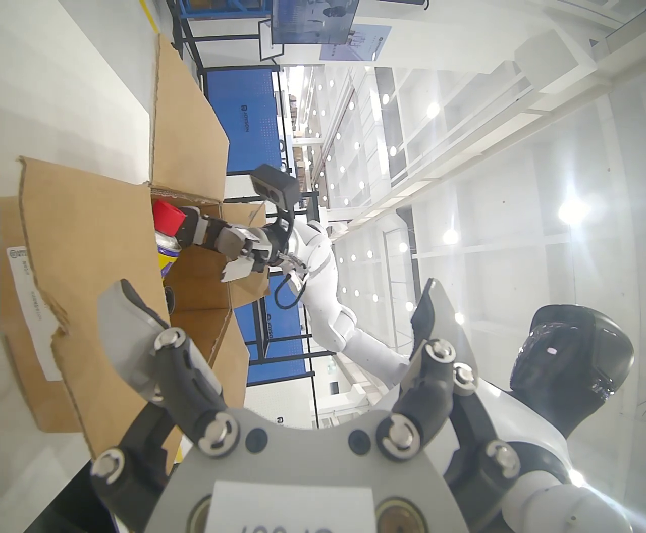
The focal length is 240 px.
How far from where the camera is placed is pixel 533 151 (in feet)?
11.640

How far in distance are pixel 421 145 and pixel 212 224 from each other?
5.269 meters

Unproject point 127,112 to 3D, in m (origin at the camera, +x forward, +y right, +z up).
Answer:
(0.429, -0.341, 0.297)

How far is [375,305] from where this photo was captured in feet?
19.986

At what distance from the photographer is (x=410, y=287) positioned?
210.92 inches

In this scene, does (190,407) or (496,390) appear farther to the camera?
(496,390)

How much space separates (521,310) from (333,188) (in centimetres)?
484.4

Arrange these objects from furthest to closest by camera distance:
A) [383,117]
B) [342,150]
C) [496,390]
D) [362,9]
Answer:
[342,150] > [383,117] > [362,9] > [496,390]

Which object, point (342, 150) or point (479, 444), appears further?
point (342, 150)

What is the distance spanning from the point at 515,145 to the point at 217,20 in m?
4.652

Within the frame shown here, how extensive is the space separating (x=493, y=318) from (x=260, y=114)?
4.841 meters

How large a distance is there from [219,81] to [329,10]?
1.769m

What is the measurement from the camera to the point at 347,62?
9.537ft

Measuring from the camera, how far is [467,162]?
13.936 ft

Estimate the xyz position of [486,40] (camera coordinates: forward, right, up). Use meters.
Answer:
(2.547, 2.078, 2.693)

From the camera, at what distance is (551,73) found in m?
2.512

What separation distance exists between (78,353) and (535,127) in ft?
17.813

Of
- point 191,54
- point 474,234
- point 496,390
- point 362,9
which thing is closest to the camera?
point 496,390

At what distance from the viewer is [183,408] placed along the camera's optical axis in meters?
0.065

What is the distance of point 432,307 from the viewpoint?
99mm

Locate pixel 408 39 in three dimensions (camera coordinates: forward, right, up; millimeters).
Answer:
(2587, 1142, 2644)

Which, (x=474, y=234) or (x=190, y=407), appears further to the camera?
(x=474, y=234)

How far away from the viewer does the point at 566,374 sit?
1.375 feet
